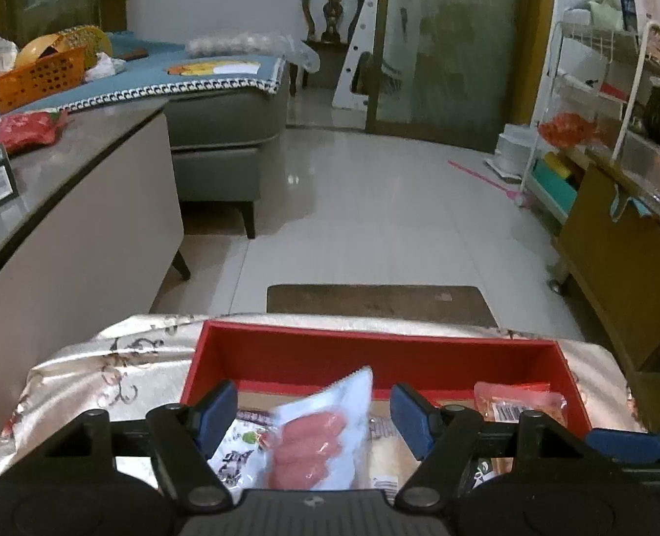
> In the actual world, the spot at pixel <186, 433> is how far from the spot at pixel <477, 425>? Give it in centimeters. Tell me briefly.
Around 7.9 centimetres.
> Can you tell how much farther the camera is from the spot at pixel <432, 311> than from the spot at pixel <477, 425>? Give it in centimeters. Tell me briefly.
33.1 centimetres more distance.
> Please tell me the depth of the spot at pixel <414, 100> as seen from the camera. Give it in centimeters. Answer in a sentence.
The camera is 163.3 centimetres from the spot at pixel <414, 100>.
> Which one is more distant from the lens: the spot at pixel <603, 362> or the spot at pixel <186, 433>? Answer in a sentence.
My answer is the spot at pixel <603, 362>.
